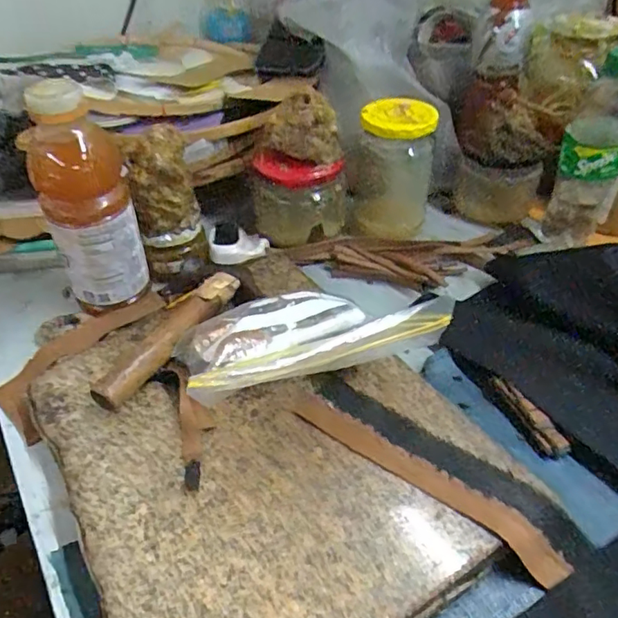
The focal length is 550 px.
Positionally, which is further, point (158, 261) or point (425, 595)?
point (158, 261)

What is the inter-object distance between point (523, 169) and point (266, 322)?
348 millimetres

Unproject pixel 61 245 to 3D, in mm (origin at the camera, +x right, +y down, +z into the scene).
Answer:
(-207, -53, 454)

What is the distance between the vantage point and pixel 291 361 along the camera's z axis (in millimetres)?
314

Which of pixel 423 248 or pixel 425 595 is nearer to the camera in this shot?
pixel 425 595

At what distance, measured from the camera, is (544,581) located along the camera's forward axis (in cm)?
32.1

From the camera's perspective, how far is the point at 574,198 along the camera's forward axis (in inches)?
20.98

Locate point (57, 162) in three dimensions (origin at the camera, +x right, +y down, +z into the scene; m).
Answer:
(-0.201, -0.116, 0.435)

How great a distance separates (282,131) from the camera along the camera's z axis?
1.711 feet

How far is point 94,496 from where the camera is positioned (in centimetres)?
34.3

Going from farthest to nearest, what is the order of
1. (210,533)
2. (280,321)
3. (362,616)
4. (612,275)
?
(612,275) > (280,321) > (210,533) > (362,616)

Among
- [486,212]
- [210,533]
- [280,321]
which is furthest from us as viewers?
[486,212]

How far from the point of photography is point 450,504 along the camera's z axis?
33.9 cm

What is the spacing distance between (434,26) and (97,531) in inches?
30.44

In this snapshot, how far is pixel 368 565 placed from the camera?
310mm

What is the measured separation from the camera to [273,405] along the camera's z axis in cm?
39.7

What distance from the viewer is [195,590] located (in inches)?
11.76

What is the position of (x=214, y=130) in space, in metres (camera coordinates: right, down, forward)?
(-0.094, -0.177, 0.548)

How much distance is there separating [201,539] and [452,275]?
34.6 cm

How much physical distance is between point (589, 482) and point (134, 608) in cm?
30.4

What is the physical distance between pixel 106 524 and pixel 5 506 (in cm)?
37.4

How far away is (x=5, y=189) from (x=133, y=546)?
0.512 metres

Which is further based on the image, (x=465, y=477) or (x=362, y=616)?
(x=465, y=477)
